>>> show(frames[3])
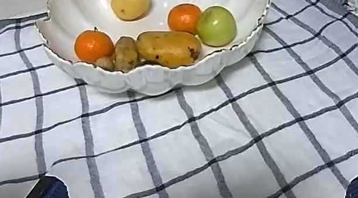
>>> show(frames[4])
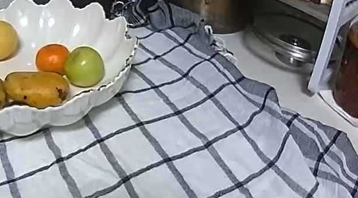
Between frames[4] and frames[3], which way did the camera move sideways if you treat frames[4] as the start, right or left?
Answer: Left
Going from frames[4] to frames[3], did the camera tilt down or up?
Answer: Down
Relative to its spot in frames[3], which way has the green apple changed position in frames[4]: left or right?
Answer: Left
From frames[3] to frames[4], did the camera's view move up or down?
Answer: Up
